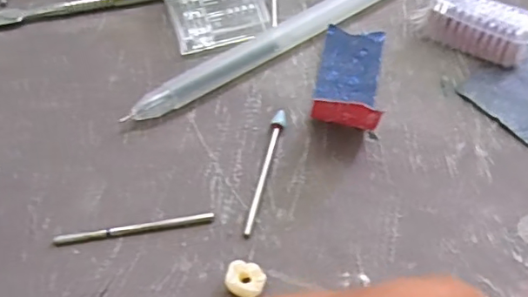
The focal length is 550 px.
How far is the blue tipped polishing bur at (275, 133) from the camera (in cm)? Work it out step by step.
Edges: (282, 109), (242, 235)
True span ~ 4.0 cm
Span in pixels = sqrt((282 - 242)**2 + (235 - 109)**2) = 132 px
Distance = focal length * true span / span in pixels = 550 * 4.0 / 132 = 16.7 cm
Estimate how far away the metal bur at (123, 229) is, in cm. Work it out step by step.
Edges: (52, 241), (215, 217)
True span ~ 4.6 cm
Span in pixels = sqrt((215 - 52)**2 + (241 - 217)**2) = 165 px
Distance = focal length * true span / span in pixels = 550 * 4.6 / 165 = 15.3 cm
